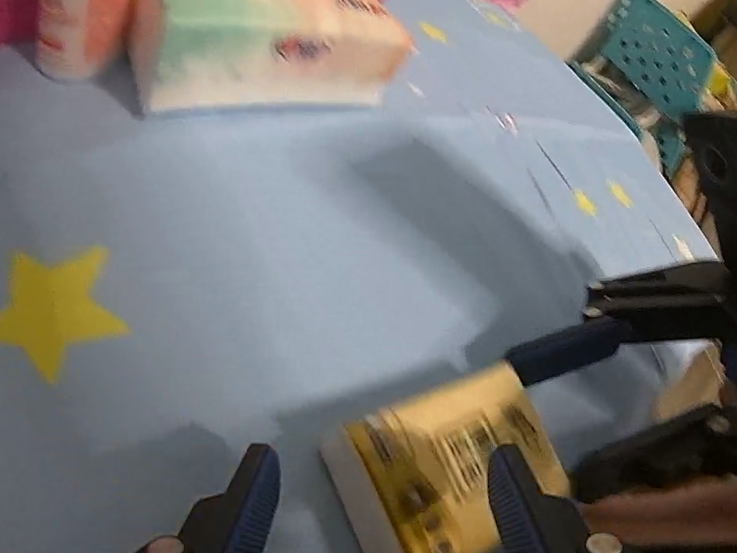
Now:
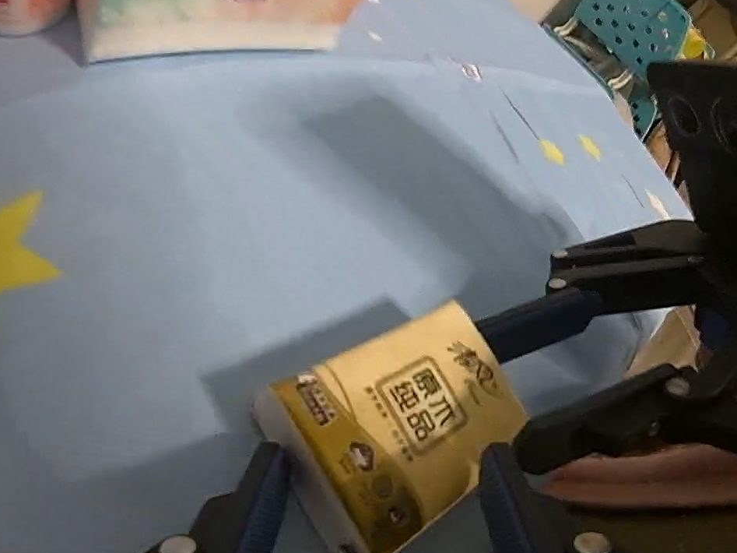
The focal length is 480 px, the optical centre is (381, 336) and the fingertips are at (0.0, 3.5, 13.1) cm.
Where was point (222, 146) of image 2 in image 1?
[279, 204]
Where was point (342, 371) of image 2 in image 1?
[406, 420]
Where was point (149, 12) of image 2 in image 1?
[204, 69]
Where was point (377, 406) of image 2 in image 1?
[433, 452]
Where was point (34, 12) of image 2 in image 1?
[89, 61]
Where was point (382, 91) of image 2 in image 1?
[426, 142]
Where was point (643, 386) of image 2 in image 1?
[685, 425]
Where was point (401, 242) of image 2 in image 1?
[446, 292]
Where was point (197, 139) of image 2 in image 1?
[255, 197]
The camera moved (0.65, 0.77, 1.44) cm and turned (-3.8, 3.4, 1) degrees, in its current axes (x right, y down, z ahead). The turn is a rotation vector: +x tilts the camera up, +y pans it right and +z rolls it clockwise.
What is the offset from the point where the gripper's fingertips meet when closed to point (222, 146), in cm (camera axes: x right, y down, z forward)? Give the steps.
Match in image 1: (279, 204)
Lens distortion: too large to triangulate
Depth: about 16.4 cm
Right of the camera: about -6.0 cm
Down from the camera: about -7.2 cm
Offset = (right, down, depth) - fingertips = (-6.0, -7.2, 16.4) - (0.0, 3.5, 13.1) = (-6.0, -10.7, 3.3) cm
Would the fingertips close on that exact spot? no
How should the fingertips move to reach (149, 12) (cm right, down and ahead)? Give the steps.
Match in image 1: (204, 69)
Lens distortion: too large to triangulate
Depth: about 13.8 cm
Right of the camera: about -9.0 cm
Down from the camera: about -12.6 cm
Offset = (right, down, depth) - fingertips = (-9.0, -12.6, 13.8) - (0.0, 3.5, 13.1) = (-9.0, -16.1, 0.7) cm
Would the fingertips close on that exact spot? no
